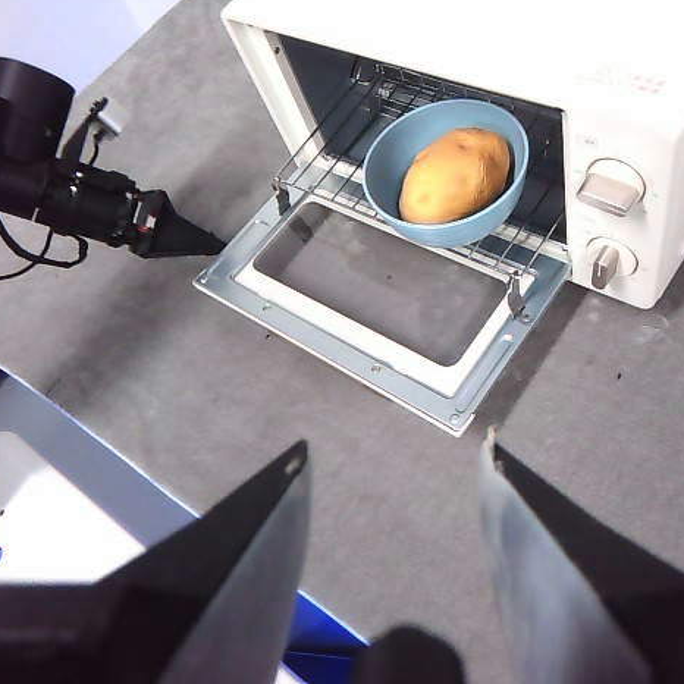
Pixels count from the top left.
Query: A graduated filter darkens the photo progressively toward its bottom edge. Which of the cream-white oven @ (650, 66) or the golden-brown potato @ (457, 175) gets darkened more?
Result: The golden-brown potato
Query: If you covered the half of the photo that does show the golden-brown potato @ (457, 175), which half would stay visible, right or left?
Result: Left
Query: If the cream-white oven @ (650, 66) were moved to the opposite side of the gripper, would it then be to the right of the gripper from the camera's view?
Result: No
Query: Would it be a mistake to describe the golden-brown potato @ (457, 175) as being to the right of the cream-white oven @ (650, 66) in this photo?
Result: Yes
